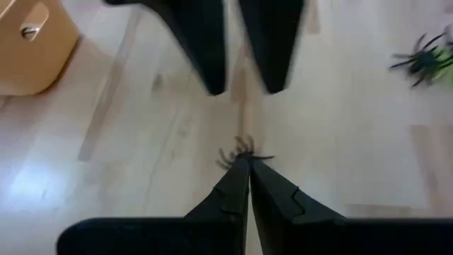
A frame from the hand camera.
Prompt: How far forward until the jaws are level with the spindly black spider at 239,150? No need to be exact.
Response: 37 mm

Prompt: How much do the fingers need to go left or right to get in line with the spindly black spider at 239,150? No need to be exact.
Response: 3 mm left

